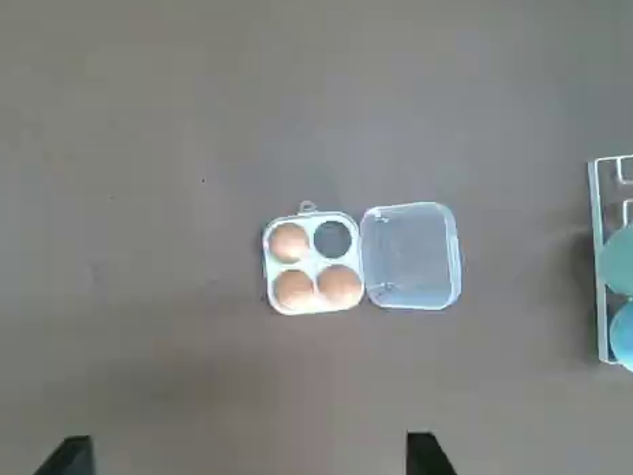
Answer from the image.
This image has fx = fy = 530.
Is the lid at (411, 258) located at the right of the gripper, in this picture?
Yes
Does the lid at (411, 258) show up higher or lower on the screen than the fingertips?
Higher
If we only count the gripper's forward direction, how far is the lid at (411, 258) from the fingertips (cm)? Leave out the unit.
40.1
